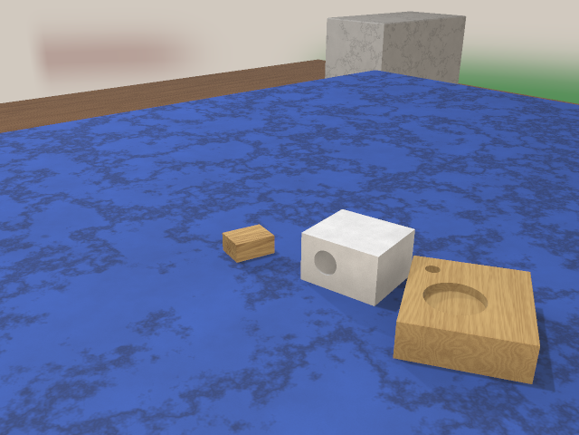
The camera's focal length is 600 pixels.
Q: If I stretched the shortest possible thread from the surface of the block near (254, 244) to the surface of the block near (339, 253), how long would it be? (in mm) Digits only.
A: 49
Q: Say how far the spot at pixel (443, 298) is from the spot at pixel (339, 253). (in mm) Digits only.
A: 89
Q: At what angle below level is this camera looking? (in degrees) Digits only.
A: 23
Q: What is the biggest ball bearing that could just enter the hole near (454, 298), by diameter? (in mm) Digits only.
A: 46
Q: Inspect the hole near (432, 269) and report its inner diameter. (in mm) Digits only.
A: 12
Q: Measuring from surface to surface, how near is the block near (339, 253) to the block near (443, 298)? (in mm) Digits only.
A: 9
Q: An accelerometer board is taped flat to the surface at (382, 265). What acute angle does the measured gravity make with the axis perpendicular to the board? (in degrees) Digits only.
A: 90
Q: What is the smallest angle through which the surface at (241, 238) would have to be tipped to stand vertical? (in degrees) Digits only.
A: 89
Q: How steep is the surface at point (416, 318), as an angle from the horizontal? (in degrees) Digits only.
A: 0
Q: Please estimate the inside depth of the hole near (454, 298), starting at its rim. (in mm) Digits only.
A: 7
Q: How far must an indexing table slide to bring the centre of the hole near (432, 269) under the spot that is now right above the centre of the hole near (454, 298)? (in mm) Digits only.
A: 44
